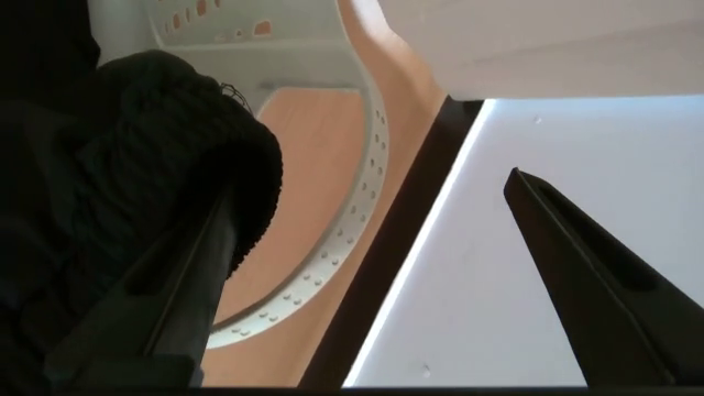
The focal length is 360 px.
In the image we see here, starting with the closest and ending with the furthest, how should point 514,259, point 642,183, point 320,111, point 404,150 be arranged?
point 642,183 < point 514,259 < point 320,111 < point 404,150

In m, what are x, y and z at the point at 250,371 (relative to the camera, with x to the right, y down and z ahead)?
(-0.166, 0.279, 0.581)

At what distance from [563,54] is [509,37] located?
0.246 feet

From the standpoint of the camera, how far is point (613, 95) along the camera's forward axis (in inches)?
19.40

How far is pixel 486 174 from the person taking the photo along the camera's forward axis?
22.95 inches

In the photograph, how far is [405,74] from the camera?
25.94 inches

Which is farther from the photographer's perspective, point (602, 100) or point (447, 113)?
point (447, 113)

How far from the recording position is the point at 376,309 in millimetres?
609

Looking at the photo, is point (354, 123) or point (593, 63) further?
point (354, 123)

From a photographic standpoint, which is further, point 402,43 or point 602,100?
point 402,43

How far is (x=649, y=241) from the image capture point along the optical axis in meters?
0.388

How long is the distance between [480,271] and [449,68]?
1.182 ft

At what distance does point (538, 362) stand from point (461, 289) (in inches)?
5.32

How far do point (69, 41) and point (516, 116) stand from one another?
601 millimetres

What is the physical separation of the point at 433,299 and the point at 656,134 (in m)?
0.352

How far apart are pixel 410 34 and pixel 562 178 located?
33.5 centimetres

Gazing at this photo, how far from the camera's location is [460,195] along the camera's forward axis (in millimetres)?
600

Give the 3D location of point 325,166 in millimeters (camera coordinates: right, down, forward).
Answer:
(-45, -54, 597)

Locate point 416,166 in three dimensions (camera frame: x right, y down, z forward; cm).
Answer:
(12.4, -6.3, 70.0)

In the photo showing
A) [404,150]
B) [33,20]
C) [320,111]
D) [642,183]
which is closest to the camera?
[33,20]

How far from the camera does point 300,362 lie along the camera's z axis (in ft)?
2.083

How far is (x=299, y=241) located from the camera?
0.597 metres

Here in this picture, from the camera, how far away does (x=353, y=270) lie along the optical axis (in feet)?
2.199
